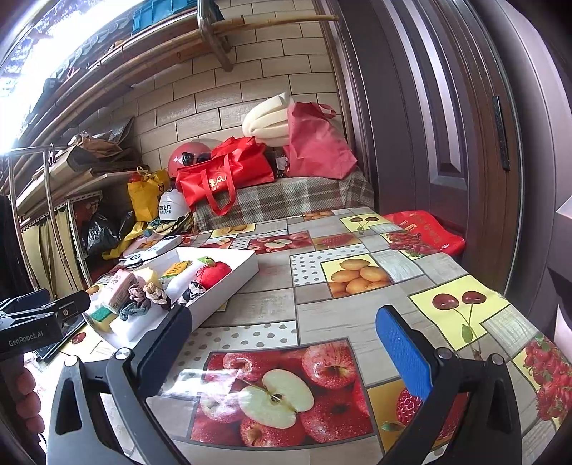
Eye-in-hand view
Need to know if the fruit-print tablecloth at (358, 275) is further from the camera than the spot at (396, 177). Reply YES or NO.
NO
depth check: the door at (447, 125) vs the tray at (229, 286), which is farther
That's the door.
In this picture, how far from the camera is the spot at (166, 332)? Round it.
It's roughly 8 centimetres from the lens.
